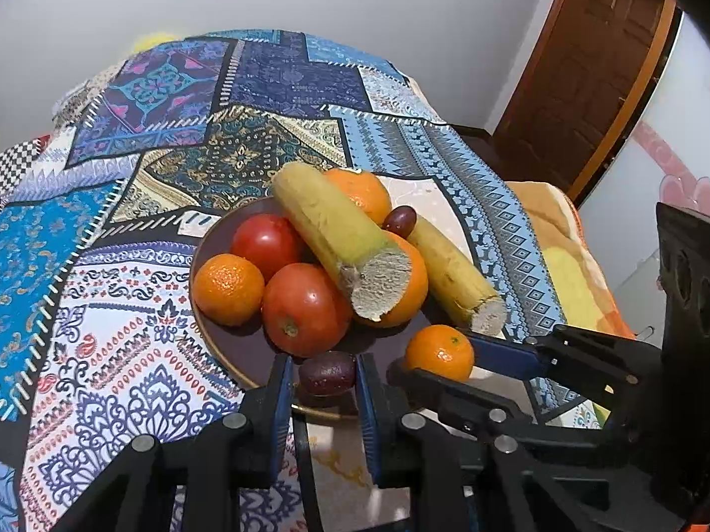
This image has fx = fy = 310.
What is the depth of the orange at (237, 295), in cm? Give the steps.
Physical size ≈ 3.6 cm
Opposite edges: (199, 268), (258, 310)
Size in the image = √((258 − 199)² + (310 − 268)²) = 72 px
Depth = focal length × physical size / size in the image = 310 × 3.6 / 72 = 15.5 cm
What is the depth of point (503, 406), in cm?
9.7
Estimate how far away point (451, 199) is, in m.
0.287
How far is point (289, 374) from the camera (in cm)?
11.2
